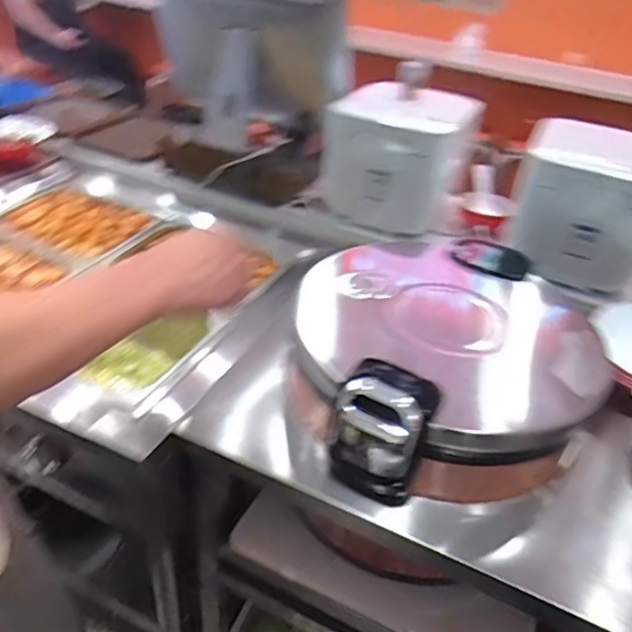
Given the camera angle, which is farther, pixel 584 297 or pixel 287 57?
pixel 287 57

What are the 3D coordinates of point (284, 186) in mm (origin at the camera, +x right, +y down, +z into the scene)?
(-84, -343, 1552)

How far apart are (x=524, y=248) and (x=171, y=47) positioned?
93.6 cm

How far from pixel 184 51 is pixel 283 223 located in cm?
45.4

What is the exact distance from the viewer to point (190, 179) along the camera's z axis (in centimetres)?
139.5

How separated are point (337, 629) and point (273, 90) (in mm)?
1270

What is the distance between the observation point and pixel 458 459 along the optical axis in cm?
73.6

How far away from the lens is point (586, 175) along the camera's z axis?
1.083 metres

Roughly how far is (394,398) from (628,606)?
354 mm

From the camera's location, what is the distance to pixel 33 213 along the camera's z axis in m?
1.302

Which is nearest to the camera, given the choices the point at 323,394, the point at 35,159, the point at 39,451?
the point at 323,394

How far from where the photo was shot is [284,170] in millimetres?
1643

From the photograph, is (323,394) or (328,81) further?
(328,81)

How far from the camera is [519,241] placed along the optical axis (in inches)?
48.89

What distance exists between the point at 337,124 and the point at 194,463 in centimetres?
76.4

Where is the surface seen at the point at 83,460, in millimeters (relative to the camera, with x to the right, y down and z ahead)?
(-354, 219, 891)

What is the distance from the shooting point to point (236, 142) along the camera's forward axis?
55.04 inches

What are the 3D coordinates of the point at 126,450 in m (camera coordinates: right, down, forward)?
(-0.257, 0.182, 0.793)

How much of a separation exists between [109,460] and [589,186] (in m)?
0.956

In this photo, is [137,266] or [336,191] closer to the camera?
[137,266]

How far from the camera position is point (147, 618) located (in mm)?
1207

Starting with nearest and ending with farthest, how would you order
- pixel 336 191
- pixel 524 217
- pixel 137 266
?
pixel 137 266 < pixel 524 217 < pixel 336 191

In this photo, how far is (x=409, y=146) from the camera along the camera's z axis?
1.248 meters
